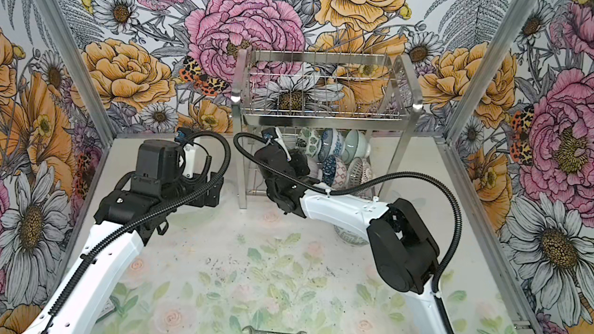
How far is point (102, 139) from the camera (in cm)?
121.5
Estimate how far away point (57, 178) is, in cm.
95.6
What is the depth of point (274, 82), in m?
1.109
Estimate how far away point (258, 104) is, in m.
1.166
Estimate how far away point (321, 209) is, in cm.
69.2
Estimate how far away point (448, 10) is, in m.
0.949
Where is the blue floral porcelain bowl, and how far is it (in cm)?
(338, 140), 105.3 cm
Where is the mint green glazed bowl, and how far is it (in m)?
(356, 144), 1.052 m
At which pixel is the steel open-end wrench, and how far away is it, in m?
(253, 332), 0.822 m
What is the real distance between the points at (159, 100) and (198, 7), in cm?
34.0
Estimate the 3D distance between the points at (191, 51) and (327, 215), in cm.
63.0
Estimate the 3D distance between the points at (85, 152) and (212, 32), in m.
0.538
